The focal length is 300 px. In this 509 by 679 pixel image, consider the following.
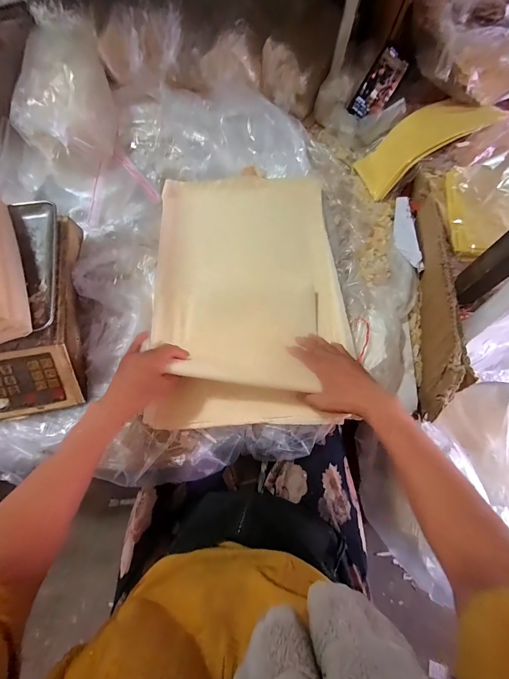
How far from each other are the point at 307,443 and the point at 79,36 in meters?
0.978

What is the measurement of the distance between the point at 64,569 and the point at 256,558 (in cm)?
62.0

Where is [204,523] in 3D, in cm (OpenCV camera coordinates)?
(-7.7, 28.3, 46.1)

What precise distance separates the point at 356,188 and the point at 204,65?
1.500 ft

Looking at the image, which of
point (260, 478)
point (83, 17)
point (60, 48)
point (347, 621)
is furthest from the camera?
point (83, 17)

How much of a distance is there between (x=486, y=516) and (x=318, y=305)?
35.5 centimetres

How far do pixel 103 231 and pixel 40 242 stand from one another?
12.5 cm

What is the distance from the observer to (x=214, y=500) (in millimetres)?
474

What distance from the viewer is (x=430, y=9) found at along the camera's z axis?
1.904 ft

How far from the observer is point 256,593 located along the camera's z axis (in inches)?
11.84

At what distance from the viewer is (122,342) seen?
49.1 centimetres

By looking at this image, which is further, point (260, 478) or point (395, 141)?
point (395, 141)

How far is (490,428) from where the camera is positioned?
26.22 inches

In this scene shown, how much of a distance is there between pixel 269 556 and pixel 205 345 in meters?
0.306

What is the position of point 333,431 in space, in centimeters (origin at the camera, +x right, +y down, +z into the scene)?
(12.5, 14.5, 47.2)

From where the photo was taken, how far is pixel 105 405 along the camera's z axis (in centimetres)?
38.7

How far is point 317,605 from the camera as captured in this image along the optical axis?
0.234m

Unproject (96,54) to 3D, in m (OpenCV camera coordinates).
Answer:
(-0.360, -0.646, 0.683)

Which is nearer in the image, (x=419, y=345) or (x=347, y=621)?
(x=347, y=621)

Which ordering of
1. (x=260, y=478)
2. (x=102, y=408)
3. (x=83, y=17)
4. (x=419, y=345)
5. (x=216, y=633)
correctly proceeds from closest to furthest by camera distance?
(x=216, y=633) → (x=102, y=408) → (x=260, y=478) → (x=419, y=345) → (x=83, y=17)

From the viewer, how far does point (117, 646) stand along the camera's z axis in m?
0.226

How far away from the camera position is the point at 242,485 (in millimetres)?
485

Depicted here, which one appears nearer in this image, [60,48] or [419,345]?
[419,345]
